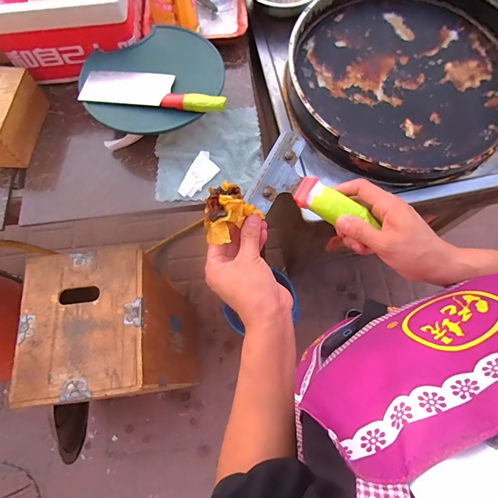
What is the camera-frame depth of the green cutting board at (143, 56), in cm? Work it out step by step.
Edge pixels: (78, 80), (225, 80)
Real size parallel to the image plane: about 31.4 cm
Size in pixels = 225 - 78 = 147 px
Focal length: about 330 px
Depth = focal length * real size / size in pixels = 330 * 31.4 / 147 = 70.5 cm
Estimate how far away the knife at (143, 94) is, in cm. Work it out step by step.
Edge pixels: (82, 85), (226, 98)
Real size parallel to the image plane: about 29.6 cm
Size in pixels = sqrt((226 - 82)^2 + (98 - 85)^2) = 145 px
Depth = focal length * real size / size in pixels = 330 * 29.6 / 145 = 67.4 cm
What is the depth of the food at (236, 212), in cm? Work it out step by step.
Edge pixels: (208, 243), (258, 208)
Real size parallel to the image plane: about 6.5 cm
Size in pixels = sqrt((258 - 208)^2 + (243 - 208)^2) = 61 px
Depth = focal length * real size / size in pixels = 330 * 6.5 / 61 = 35.2 cm
